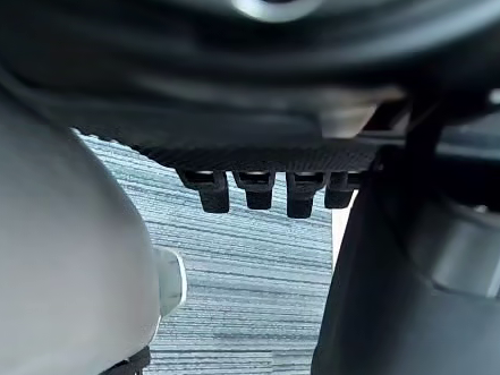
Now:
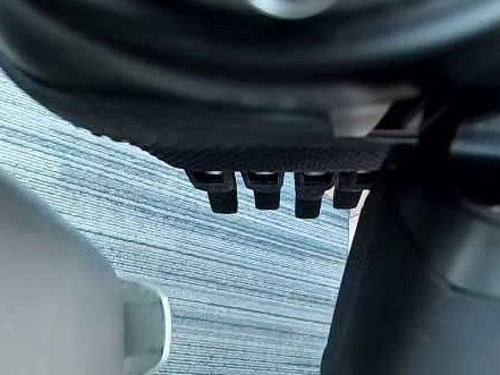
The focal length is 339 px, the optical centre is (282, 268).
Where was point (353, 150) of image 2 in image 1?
on the gripper
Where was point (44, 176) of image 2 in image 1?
hidden
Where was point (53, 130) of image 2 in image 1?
hidden
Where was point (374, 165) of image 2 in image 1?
on the gripper
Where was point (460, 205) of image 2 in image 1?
on the gripper
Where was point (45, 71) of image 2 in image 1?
on the gripper
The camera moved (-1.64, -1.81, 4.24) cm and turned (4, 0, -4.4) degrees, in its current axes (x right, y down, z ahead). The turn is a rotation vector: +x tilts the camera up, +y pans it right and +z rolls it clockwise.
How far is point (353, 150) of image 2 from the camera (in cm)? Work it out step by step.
In image 1: it moves with the camera, so can't triangulate
Depth by eye ≈ 6.5 cm
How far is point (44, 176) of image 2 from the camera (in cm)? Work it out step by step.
In image 1: hidden, so can't triangulate
Depth by eye ≈ 40.8 cm
